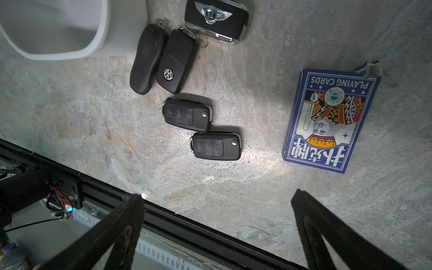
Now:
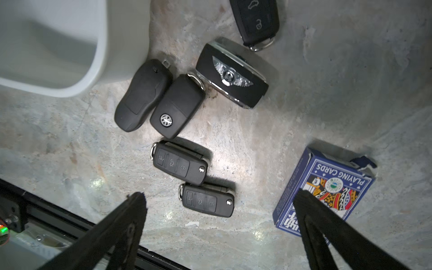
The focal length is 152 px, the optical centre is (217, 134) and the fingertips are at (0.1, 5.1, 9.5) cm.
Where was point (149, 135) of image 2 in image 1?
[159, 98]
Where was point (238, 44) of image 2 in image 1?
out of view
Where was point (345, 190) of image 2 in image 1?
[348, 99]
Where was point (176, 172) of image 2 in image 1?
[183, 122]
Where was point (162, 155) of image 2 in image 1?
[170, 109]
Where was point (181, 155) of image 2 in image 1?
[185, 104]
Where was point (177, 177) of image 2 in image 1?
[185, 127]
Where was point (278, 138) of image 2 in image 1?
[271, 68]
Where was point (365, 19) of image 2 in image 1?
out of view
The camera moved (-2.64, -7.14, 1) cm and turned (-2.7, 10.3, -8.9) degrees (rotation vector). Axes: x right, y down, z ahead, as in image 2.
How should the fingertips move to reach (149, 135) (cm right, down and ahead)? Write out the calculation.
In image 1: (159, 98)
Lens distortion: small
With the camera's turn undone = (159, 98) rotated by (2.7, -10.3, 8.9) degrees = (132, 75)
Parallax in y = 75 - 135 = -60 px
Pixels from centre = 75 - 134 = -59 px
Depth = (focal length * move down - pixels from centre * move ahead) / parallax = (152 * (-7.14) - (-59) * 1) / (-60) = (-1085.28 - (-59)) / (-60) = -1026.28 / (-60) = 17.1 cm
Right of the camera = (x - centre x) * depth / focal length = (149 - 217) * 17.1 / 152 = -7.7 cm
Down from the camera = (y - centre y) * depth / focal length = (135 - 134) * 17.1 / 152 = 0.1 cm
From the fingertips = (right, down, depth) - fingertips = (-7.7, 0.1, 17.1) - (0.1, 5.1, 9.5) = (-7.8, -5.0, 7.6) cm
Is that point where the fingertips would close? no
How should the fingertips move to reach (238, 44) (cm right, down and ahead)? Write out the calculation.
In image 1: out of view, so can't triangulate
Depth by eye: about 14.7 cm
Right of the camera: about 2.0 cm
Down from the camera: about -8.0 cm
From the fingertips = (right, down, depth) - fingertips = (2.0, -8.0, 14.7) - (0.1, 5.1, 9.5) = (1.9, -13.1, 5.2) cm
Is that point where the fingertips would close? no
